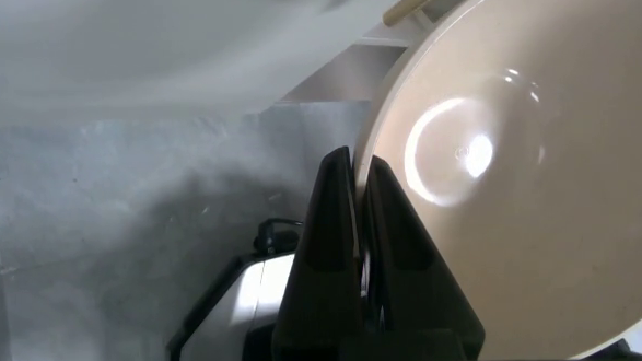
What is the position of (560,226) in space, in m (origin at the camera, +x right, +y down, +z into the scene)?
(0.122, 0.024, 0.177)

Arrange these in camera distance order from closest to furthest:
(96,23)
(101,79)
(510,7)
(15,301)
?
1. (510,7)
2. (96,23)
3. (101,79)
4. (15,301)

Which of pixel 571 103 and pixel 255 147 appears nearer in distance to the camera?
pixel 571 103

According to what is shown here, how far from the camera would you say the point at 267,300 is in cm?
52.9

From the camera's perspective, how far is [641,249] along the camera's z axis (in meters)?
0.160

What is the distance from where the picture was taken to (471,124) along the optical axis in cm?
17.0

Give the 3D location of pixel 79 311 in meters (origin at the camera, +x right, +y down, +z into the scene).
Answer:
(-0.421, 0.228, 0.622)

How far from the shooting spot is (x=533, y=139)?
0.175 metres

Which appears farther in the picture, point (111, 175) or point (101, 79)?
point (111, 175)

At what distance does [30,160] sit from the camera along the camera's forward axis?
57.8 centimetres

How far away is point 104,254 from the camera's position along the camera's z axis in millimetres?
632

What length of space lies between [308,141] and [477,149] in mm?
636

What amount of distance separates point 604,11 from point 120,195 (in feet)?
2.273

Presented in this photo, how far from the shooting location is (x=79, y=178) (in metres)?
0.609

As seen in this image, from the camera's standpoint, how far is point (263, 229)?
0.560 m

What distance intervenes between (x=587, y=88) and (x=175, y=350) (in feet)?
1.800

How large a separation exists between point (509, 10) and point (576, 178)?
0.095m

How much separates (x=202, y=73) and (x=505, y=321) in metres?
0.352

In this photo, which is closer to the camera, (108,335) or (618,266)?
(618,266)

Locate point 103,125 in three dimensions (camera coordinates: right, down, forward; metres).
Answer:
(-0.381, -0.097, 0.626)

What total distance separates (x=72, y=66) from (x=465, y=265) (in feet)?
1.138

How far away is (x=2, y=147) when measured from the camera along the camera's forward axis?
0.562m

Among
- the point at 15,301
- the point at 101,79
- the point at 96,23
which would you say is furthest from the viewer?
the point at 15,301
